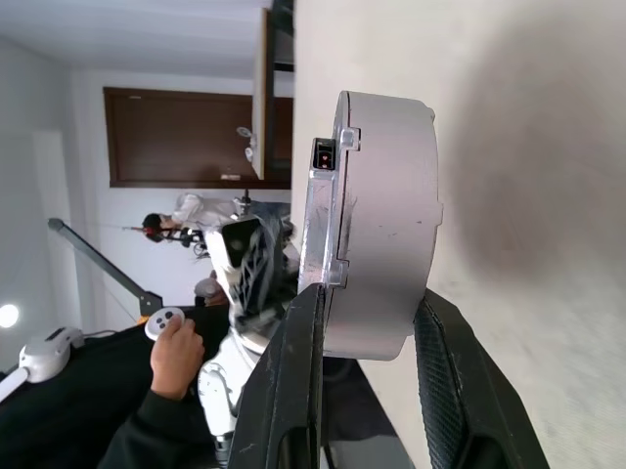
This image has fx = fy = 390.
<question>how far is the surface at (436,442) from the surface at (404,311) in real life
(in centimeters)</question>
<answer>approximately 2.8 cm</answer>
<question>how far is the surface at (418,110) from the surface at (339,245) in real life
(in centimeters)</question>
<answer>approximately 4.2 cm</answer>
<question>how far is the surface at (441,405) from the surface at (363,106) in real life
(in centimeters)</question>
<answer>approximately 7.1 cm</answer>
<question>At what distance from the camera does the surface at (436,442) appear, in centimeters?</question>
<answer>approximately 7.2 cm</answer>
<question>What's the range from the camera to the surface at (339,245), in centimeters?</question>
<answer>approximately 8.9 cm</answer>
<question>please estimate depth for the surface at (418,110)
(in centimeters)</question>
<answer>approximately 10.1 cm</answer>
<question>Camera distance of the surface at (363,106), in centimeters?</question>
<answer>approximately 9.9 cm</answer>
